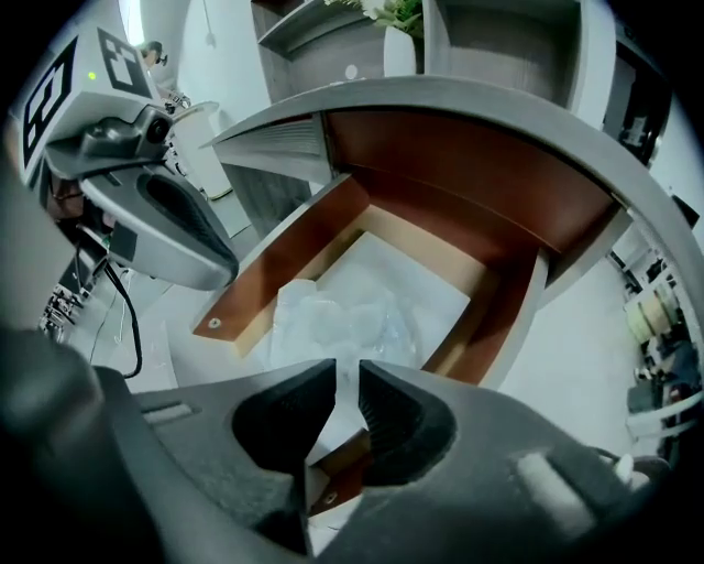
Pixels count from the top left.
Prompt: Determine the distance from the spot at column 453, row 285 to the drawer near column 275, row 260. In centimeters, please. Return JSON.
Response: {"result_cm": 16.6}

Prompt: Let me know the depth of the drawer near column 275, row 260. In centimeters, please. Return JSON.
Response: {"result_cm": 14.8}

Prompt: How far is the spot at column 447, row 194 from where the picture was taken? In centimeters, please. Return JSON.
Response: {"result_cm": 11.5}

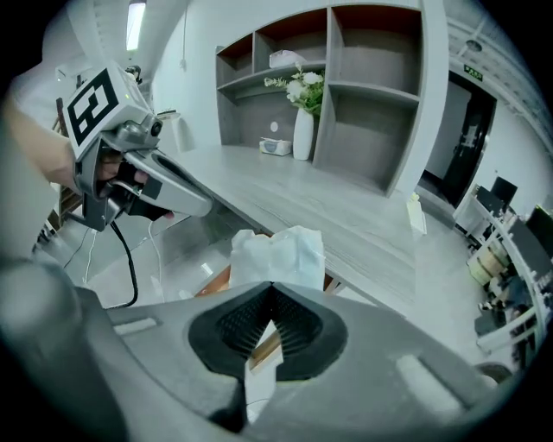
Prompt: Determine the distance from the open drawer near column 214, row 282 to the spot at column 309, row 99. In centimeters, please. Return JSON.
Response: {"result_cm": 58.3}

Prompt: Let me know the depth of the spot at column 309, row 99. In centimeters, please. Return JSON.
Response: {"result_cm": 32.8}

Prompt: How far is the open drawer near column 214, row 282 from where the picture was taken? In centimeters, please. Return JSON.
Response: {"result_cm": 24.6}

